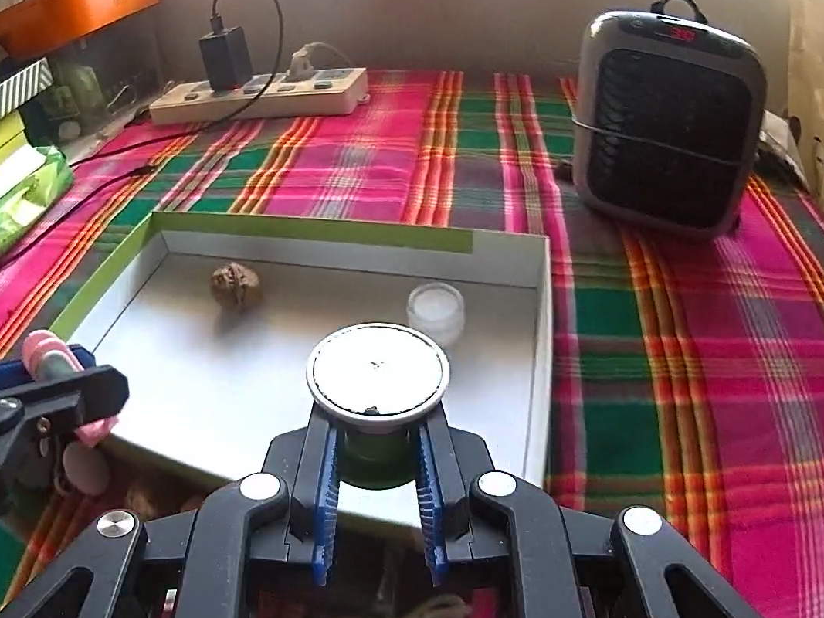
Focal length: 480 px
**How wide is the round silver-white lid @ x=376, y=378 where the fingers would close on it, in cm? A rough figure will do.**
roughly 3 cm

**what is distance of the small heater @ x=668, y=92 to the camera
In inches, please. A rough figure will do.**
roughly 8 in

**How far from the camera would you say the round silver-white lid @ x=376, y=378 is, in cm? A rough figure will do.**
roughly 11 cm

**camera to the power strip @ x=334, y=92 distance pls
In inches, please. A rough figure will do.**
roughly 17 in

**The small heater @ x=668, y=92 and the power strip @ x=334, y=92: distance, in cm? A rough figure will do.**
roughly 31 cm

